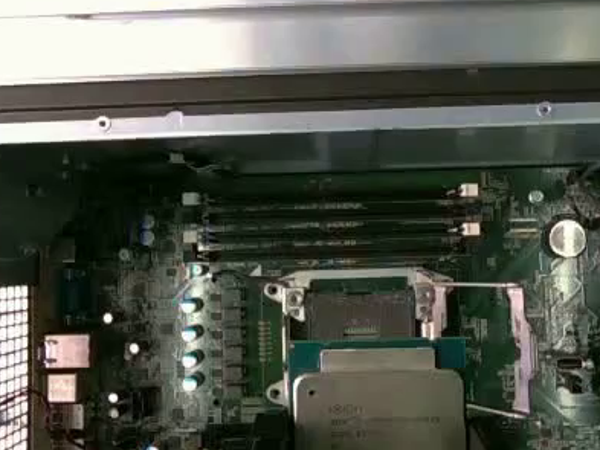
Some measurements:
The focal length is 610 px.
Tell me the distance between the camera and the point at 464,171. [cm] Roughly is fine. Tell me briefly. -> Around 33 centimetres.
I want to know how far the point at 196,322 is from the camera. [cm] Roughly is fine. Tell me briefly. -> 34 centimetres, roughly.
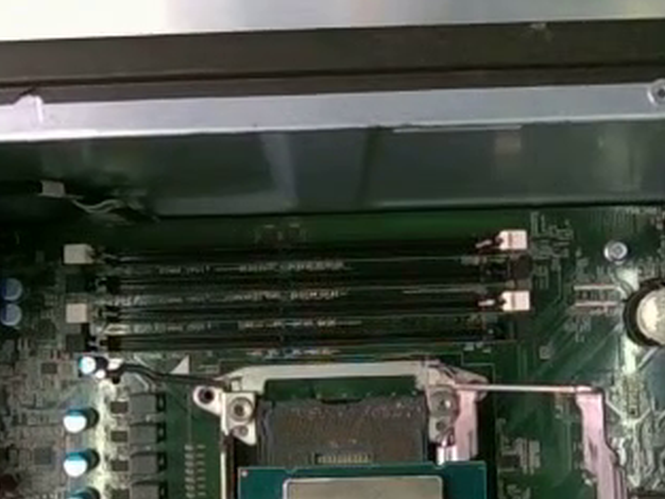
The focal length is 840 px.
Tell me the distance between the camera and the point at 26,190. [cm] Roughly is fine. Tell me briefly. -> Around 25 centimetres.
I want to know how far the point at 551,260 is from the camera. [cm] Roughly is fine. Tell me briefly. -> 30 centimetres, roughly.
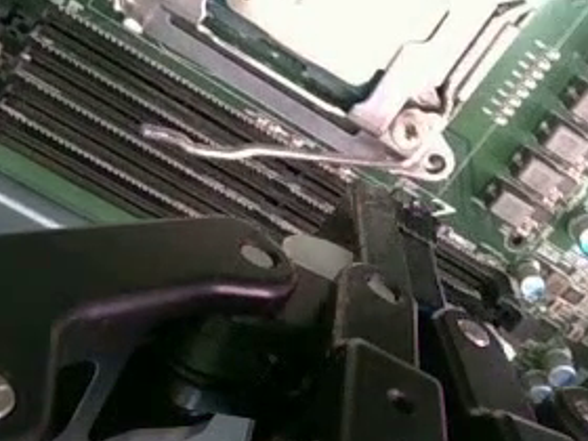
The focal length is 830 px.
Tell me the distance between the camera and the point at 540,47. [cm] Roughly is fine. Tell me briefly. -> Around 20 centimetres.
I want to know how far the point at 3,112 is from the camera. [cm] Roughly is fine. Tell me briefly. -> 20 centimetres, roughly.
